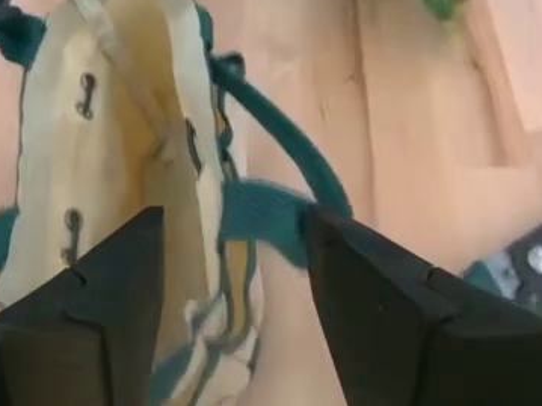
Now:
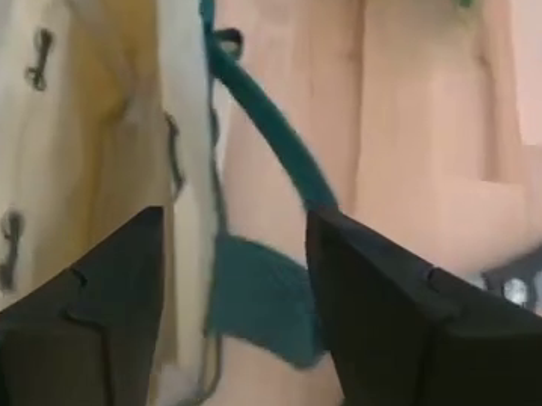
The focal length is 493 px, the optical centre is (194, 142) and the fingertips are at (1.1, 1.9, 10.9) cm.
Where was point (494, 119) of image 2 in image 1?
[494, 113]
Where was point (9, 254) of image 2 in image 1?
[72, 241]
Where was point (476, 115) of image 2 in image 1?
[477, 111]
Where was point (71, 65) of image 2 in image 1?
[112, 104]
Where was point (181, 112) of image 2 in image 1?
[195, 114]
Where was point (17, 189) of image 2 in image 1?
[75, 193]
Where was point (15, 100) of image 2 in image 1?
[70, 125]
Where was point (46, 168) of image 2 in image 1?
[97, 180]
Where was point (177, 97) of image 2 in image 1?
[190, 102]
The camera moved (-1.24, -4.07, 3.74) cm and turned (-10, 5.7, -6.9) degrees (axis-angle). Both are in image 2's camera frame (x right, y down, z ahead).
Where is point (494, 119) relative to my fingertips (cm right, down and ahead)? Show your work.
Same point in image 1: (494, 113)
Lens distortion: small
Without the rotation = (494, 113) rotated by (10, -5.7, 6.9) degrees = (442, 62)
Disparity in y = 62 − 119 = -57 px
Pixels from centre = 62 − 142 = -80 px
Depth = (focal length × move down − pixels from centre × move ahead) / disparity = (493 × (-4.07) − (-80) × 3.74) / (-57) = (-2006.51 − (-299.2)) / (-57) = -1707.31 / (-57) = 30.0 cm
Right of the camera ≈ 18.5 cm
Down from the camera ≈ -1.4 cm
From the fingertips = (right, down, depth) − fingertips = (18.5, -1.4, 30.0) − (1.1, 1.9, 10.9) = (17.4, -3.3, 19.1) cm
Between the fingers? no
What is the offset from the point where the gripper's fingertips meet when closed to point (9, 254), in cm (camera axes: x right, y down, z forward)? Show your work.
Same point in image 1: (72, 241)
Lens distortion: small
Without the rotation = (72, 241) rotated by (10, -5.7, 6.9) degrees = (15, 137)
Disparity in y = 137 − 254 = -117 px
Pixels from centre = 137 − 142 = -5 px
Depth = (focal length × move down − pixels from centre × move ahead) / disparity = (493 × (-4.07) − (-5) × 3.74) / (-117) = (-2006.51 − (-18.7)) / (-117) = -1987.81 / (-117) = 17.0 cm
Right of the camera = (x − centre x) × depth / focal length = (9 − 194) × 17.0 / 493 = -6.4 cm
Down from the camera = (y − centre y) × depth / focal length = (254 − 142) × 17.0 / 493 = 3.9 cm
From the fingertips = (right, down, depth) − fingertips = (-6.4, 3.9, 17.0) − (1.1, 1.9, 10.9) = (-7.5, 2.0, 6.1) cm
Between the fingers? no
